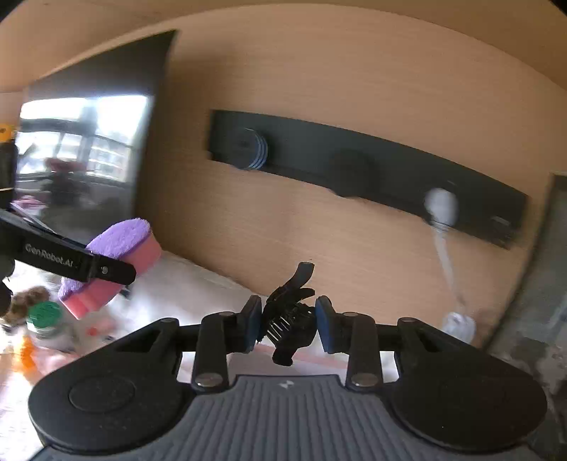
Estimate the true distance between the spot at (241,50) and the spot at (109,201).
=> around 31.0 centimetres
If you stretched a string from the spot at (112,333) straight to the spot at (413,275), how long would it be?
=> around 47.7 centimetres
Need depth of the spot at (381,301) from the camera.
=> around 35.7 centimetres
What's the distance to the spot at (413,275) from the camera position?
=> around 32.9 centimetres
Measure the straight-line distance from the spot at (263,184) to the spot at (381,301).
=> around 24.1 centimetres
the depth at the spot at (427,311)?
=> around 33.3 centimetres
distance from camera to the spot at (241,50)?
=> around 33.1 centimetres
